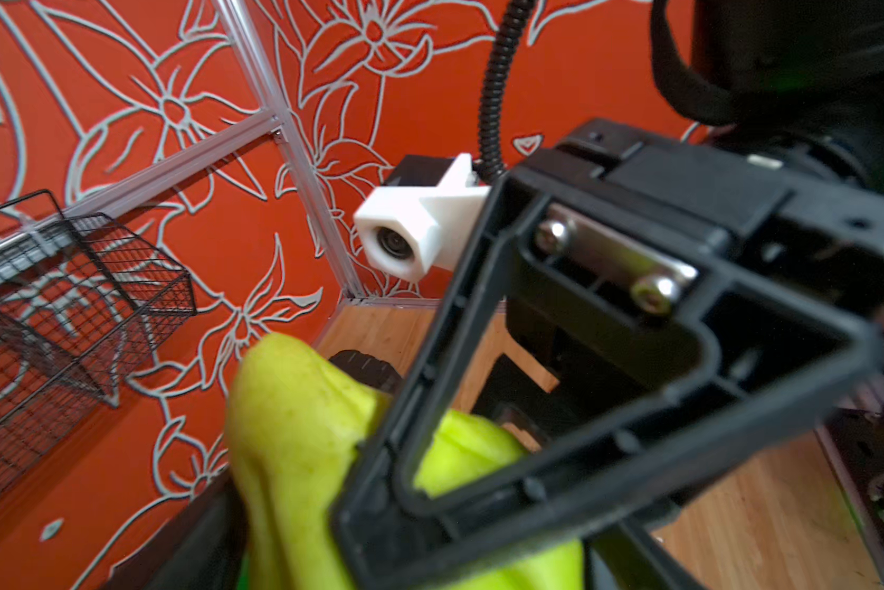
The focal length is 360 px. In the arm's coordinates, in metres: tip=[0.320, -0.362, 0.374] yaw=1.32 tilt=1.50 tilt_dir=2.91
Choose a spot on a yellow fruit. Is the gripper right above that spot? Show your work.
Yellow fruit: at (303, 411)
Going straight down, the gripper lands at: (397, 478)
Gap right in the image ≈ -0.008 m
Gap up in the image ≈ -0.006 m, ignoring height (the point only appears above the landing spot because of the viewpoint)
Image right, in the arm's axes = (cos(yaw), sin(yaw)) = (cos(1.32), sin(1.32)) = (0.248, 0.969)
Image up, in the arm's axes = (-sin(yaw), cos(yaw)) = (-0.969, 0.248)
Move = gap right * image right + gap up * image up = -0.008 * (0.248, 0.969) + (-0.006) * (-0.969, 0.248) = (0.004, -0.009) m
Goal = tip + move = (0.320, -0.362) + (0.004, -0.009) = (0.324, -0.371) m
Length of the move = sqrt(0.004^2 + (-0.009)^2) = 0.010 m
Lined up (within 0.02 m)? 0.010 < 0.02, so yes
